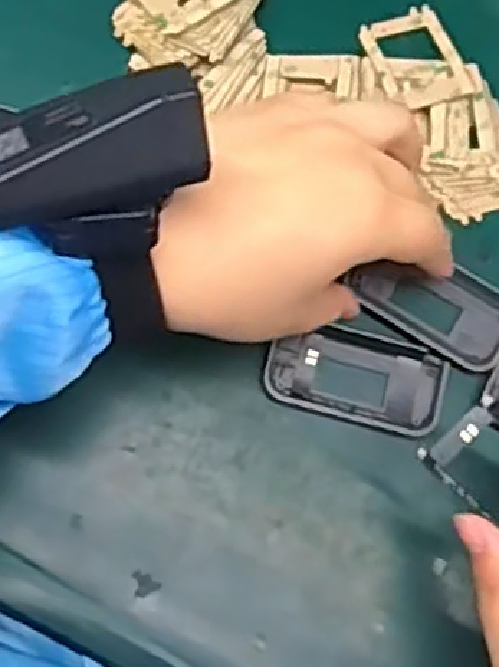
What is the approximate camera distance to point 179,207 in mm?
305

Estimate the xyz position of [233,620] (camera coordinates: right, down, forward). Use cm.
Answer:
(-0.7, 11.7, 38.3)

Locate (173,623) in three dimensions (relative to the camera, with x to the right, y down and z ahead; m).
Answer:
(-0.031, 0.117, 0.379)

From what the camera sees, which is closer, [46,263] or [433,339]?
[46,263]

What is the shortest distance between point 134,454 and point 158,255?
0.12 metres

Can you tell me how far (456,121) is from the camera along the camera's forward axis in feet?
1.42

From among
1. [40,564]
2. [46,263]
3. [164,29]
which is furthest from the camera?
[164,29]

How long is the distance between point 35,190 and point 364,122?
146 mm

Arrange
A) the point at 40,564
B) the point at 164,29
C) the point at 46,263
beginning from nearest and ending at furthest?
the point at 46,263, the point at 40,564, the point at 164,29

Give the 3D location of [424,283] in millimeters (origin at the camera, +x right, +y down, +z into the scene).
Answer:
(78, -22, 422)

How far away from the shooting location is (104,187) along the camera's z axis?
273 mm

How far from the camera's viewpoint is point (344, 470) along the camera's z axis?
1.309 feet

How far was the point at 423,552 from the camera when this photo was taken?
1.312ft

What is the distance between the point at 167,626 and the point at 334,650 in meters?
0.07

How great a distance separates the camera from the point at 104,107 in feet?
0.87

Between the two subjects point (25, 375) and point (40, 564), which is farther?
point (40, 564)

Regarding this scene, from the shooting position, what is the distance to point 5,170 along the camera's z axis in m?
0.26

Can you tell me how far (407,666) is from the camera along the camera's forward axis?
1.268 ft

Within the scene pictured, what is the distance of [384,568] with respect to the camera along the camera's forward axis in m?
0.40

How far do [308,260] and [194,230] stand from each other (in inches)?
1.71

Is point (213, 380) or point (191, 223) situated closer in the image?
point (191, 223)

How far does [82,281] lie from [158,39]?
0.598 feet

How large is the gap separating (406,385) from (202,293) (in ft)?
0.43
